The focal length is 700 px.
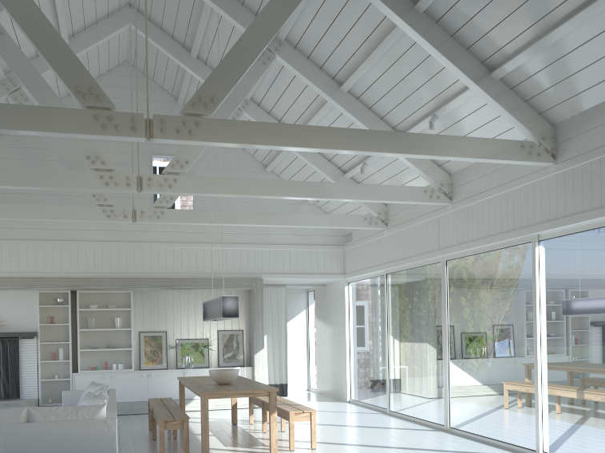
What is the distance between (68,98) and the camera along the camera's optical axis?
12.9 meters

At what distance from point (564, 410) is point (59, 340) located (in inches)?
351

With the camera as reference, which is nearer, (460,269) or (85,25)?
(460,269)

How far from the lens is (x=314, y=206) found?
13790 millimetres

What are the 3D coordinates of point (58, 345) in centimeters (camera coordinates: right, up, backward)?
(-435, -213, -1261)

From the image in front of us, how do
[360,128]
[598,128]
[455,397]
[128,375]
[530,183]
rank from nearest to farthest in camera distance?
[598,128] → [530,183] → [455,397] → [360,128] → [128,375]

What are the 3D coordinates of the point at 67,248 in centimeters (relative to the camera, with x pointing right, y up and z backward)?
(-408, -40, -1253)

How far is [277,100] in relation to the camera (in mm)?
10870

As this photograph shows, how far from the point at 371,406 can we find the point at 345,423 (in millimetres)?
2023

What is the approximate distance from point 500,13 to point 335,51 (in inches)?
103

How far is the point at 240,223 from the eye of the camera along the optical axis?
36.2 feet

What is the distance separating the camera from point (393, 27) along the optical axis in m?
7.61

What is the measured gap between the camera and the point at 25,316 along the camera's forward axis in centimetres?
1228

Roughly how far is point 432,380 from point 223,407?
4.54m

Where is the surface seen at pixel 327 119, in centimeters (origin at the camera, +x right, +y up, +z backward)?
(37, 151, -1036)

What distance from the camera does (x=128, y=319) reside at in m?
13.1

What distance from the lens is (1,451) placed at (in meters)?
6.65

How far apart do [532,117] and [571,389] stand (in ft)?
9.11

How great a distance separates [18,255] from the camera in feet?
40.4

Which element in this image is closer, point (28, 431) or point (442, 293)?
point (28, 431)

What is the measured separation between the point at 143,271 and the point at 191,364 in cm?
189

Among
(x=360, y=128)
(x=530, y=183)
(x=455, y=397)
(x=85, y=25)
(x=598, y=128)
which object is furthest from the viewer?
(x=85, y=25)
